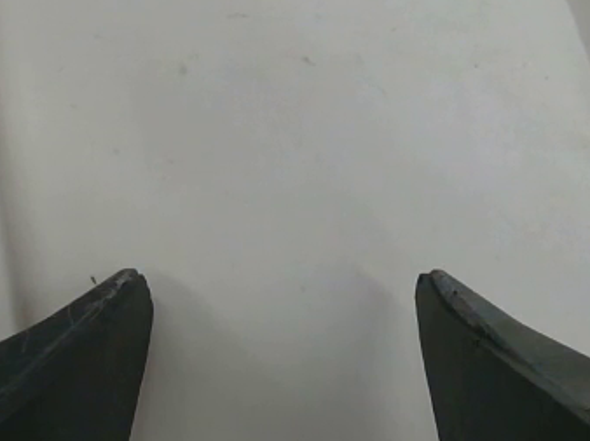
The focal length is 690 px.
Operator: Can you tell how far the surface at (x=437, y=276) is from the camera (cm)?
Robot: 14.3 cm
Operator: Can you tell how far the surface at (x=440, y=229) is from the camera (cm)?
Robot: 18.1 cm
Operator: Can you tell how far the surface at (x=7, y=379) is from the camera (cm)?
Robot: 8.7 cm
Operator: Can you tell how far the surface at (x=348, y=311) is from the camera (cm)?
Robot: 16.8 cm
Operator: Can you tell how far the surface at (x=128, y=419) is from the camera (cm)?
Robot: 13.8 cm
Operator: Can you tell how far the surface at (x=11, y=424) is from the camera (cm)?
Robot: 8.0 cm
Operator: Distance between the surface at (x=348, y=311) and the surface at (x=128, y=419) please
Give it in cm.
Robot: 5.8 cm
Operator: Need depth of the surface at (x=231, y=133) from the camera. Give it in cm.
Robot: 17.1 cm
